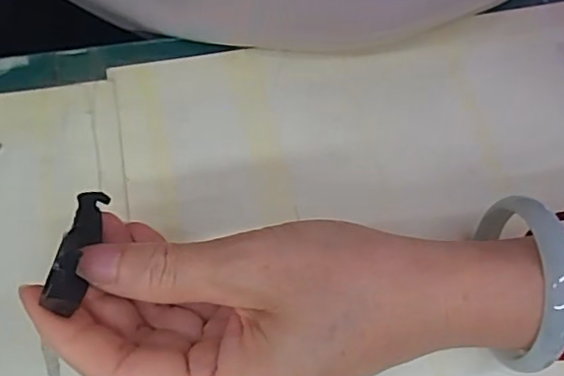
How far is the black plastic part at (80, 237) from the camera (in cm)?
18.8
